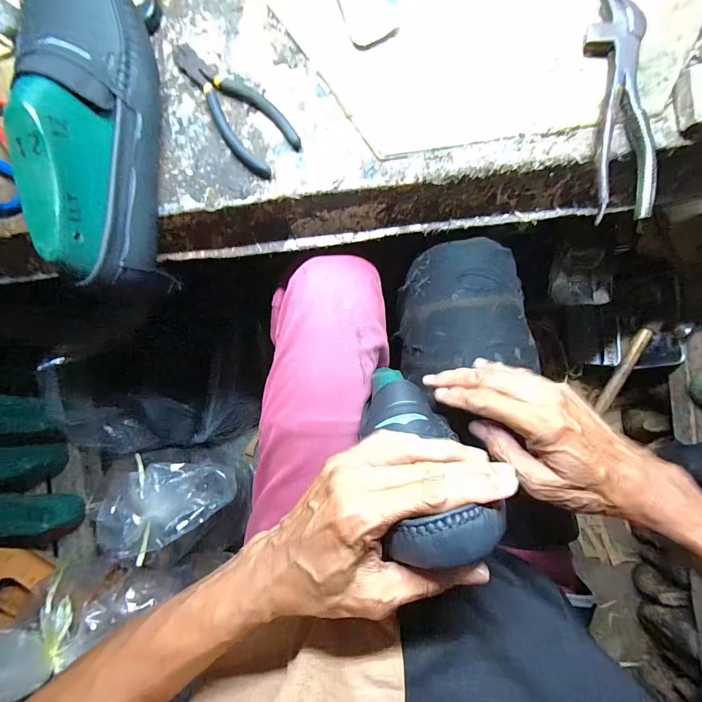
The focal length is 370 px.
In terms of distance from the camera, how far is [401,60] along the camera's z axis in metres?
0.342

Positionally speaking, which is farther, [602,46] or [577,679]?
[602,46]

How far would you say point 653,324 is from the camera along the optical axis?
64.0 cm

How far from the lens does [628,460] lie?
10.43 inches

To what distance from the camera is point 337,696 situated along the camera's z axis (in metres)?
0.240

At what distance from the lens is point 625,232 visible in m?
0.603

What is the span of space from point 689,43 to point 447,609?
1.663 feet

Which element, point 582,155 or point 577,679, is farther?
point 582,155

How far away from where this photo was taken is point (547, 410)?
26.9 cm

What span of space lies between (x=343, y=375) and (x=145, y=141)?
0.946ft

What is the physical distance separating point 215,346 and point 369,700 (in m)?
0.665

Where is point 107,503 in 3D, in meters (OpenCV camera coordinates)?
(-0.380, 0.237, 0.574)

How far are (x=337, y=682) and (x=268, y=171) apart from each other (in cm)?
41.1

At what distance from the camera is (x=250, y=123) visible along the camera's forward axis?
0.357 metres

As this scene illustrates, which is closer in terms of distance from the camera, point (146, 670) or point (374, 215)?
point (146, 670)

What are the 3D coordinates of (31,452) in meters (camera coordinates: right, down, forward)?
(-0.658, 0.210, 0.759)

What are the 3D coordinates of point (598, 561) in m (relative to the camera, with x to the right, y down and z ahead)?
(0.580, 0.493, 0.865)

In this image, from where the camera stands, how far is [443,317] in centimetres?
38.9

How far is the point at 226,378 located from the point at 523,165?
67.3 cm

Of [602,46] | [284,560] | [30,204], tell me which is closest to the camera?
[284,560]

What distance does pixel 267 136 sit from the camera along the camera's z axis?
35.6 cm

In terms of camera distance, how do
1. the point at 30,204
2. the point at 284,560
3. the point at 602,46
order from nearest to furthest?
1. the point at 284,560
2. the point at 30,204
3. the point at 602,46

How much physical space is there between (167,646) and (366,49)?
511 millimetres
